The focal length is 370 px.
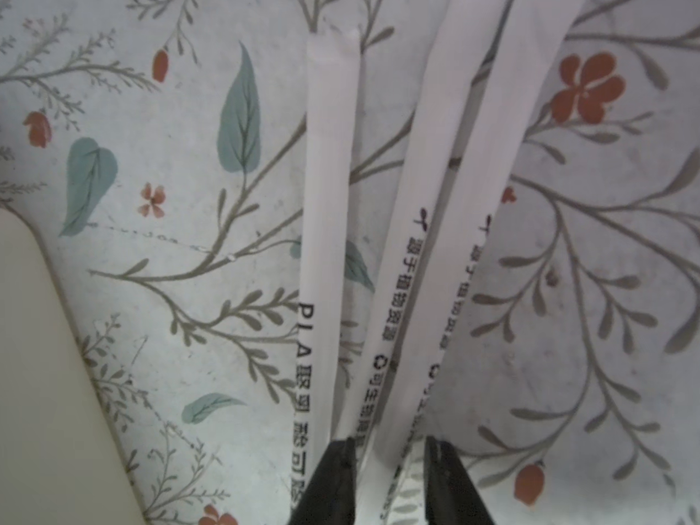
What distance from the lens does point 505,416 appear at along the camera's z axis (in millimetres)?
95

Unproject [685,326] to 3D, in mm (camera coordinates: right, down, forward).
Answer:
(78, 14, 79)

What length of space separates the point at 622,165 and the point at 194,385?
13.5cm

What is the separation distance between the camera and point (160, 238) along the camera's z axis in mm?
124

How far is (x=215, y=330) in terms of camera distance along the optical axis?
12.2 centimetres

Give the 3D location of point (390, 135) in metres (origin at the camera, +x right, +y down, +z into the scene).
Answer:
(0.011, -0.031, 0.096)

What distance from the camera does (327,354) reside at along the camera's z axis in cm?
10.6

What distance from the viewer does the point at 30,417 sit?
124 millimetres

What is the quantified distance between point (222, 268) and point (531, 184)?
0.09 metres

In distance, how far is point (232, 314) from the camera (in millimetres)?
119

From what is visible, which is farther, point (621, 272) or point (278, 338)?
point (278, 338)

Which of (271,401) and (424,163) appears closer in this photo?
(424,163)

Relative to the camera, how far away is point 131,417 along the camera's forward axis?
138 millimetres

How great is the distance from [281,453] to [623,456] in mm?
96

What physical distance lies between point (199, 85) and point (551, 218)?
10.4 cm

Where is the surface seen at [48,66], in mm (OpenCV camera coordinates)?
(-97, -60, 130)

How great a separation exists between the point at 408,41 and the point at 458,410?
91 millimetres

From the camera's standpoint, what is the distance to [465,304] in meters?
0.10

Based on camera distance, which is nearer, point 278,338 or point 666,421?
point 666,421

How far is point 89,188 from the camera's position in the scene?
0.430 feet

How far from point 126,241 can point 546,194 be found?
128 millimetres
